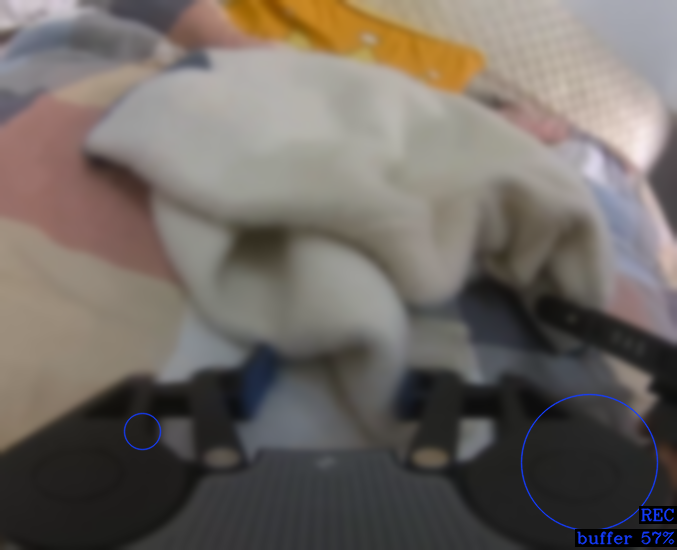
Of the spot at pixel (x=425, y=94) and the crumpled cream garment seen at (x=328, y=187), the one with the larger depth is the spot at pixel (x=425, y=94).
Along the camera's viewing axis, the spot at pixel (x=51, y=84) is 254 mm out.
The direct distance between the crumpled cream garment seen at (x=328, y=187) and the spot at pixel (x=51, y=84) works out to 379 mm.
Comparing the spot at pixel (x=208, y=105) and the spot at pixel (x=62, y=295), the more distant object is the spot at pixel (x=208, y=105).
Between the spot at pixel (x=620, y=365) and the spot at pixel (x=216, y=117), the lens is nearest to the spot at pixel (x=216, y=117).
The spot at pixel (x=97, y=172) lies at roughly 188 mm from the camera.
